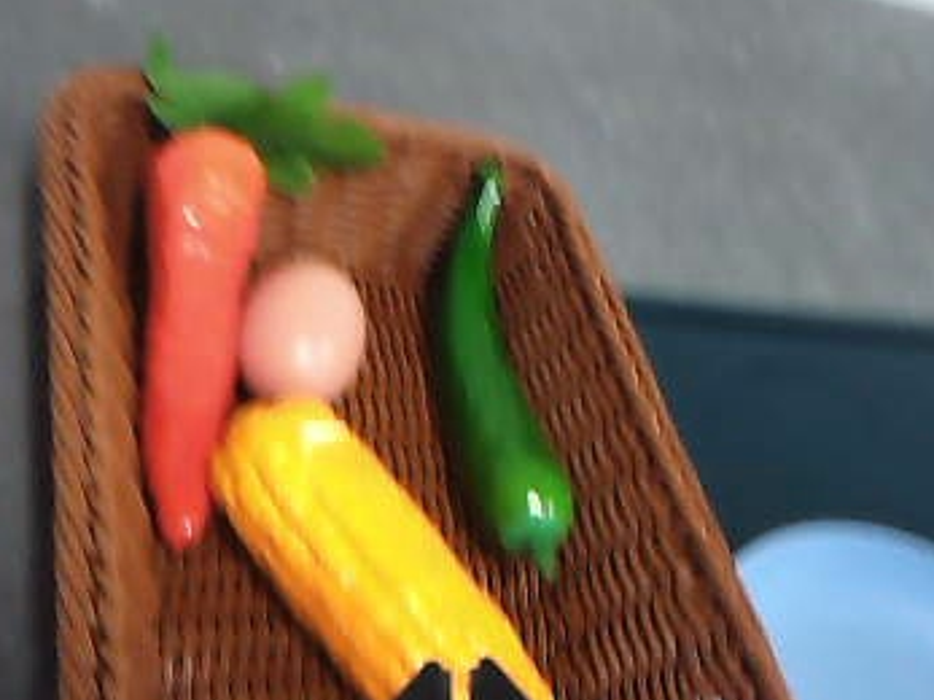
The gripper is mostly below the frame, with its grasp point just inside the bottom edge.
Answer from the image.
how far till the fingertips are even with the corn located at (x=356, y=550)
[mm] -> 194 mm
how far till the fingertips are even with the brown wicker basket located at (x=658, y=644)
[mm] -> 222 mm
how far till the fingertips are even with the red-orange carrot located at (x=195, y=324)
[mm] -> 258 mm
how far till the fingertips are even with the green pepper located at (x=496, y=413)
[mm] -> 282 mm
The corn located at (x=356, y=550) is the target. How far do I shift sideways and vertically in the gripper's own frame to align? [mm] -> 30 mm to the left, then 85 mm down
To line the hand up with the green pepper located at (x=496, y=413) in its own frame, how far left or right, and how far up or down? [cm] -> 1.1 cm to the right, then 7.8 cm down
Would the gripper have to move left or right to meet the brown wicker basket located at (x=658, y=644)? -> right
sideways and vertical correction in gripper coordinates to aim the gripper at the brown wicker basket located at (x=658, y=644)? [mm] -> 59 mm to the right, then 132 mm down
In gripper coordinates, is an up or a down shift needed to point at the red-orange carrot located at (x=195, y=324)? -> down
